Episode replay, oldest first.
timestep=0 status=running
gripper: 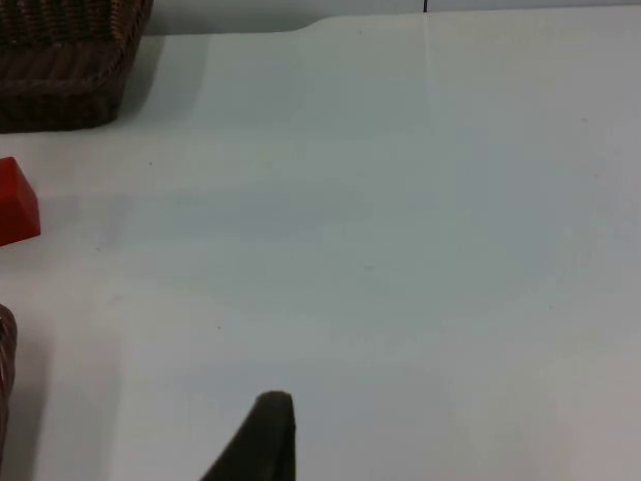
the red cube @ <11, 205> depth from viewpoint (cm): 50.6
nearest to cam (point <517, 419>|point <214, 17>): point <517, 419>
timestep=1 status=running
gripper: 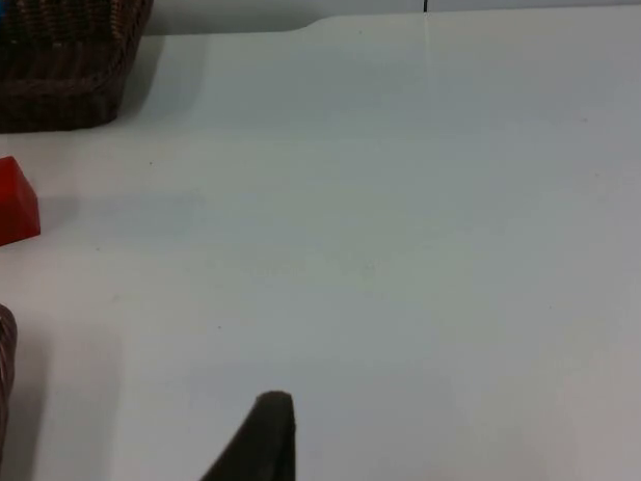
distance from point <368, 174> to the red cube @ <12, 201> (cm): 29.2
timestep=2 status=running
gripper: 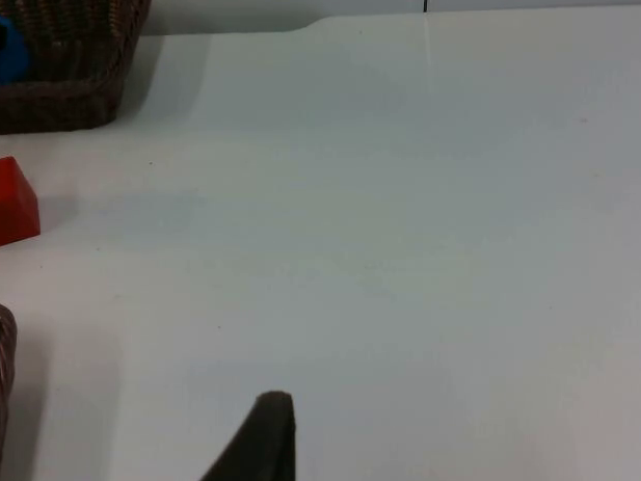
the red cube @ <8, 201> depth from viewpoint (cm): 50.2
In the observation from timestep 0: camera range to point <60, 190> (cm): 57.1
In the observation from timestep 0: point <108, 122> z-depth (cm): 62.7
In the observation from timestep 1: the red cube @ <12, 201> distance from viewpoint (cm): 50.3
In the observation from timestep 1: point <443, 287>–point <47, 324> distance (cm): 29.8
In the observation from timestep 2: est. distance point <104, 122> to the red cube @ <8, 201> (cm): 15.1
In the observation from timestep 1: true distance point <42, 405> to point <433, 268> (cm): 29.7
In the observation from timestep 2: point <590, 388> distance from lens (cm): 41.8
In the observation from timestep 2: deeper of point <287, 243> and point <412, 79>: point <412, 79>
